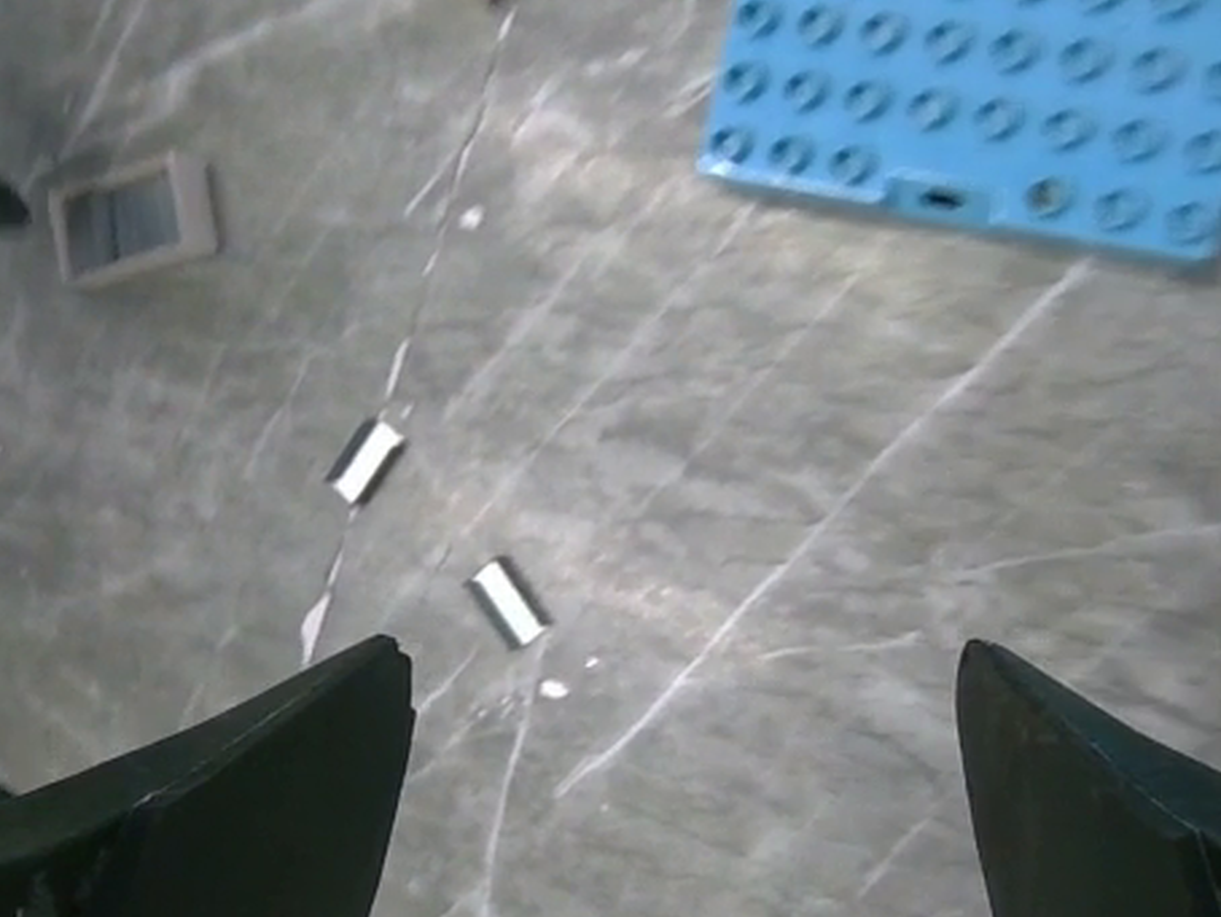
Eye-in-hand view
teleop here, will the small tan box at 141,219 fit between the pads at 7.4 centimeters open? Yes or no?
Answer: yes
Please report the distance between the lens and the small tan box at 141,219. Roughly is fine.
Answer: Around 35 centimeters.
